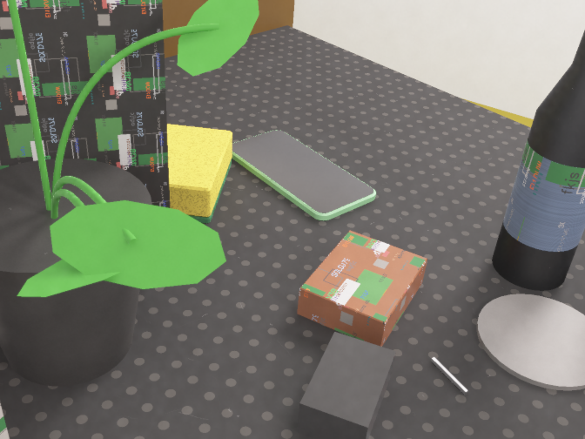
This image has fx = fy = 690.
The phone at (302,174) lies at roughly 26.4in from the camera.
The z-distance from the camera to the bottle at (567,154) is 19.5in.
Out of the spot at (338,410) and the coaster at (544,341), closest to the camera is the spot at (338,410).
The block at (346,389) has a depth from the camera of 16.9in.
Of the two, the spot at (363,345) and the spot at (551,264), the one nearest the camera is the spot at (363,345).
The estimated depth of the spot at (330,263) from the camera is 20.9in.
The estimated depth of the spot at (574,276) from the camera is 23.0in.
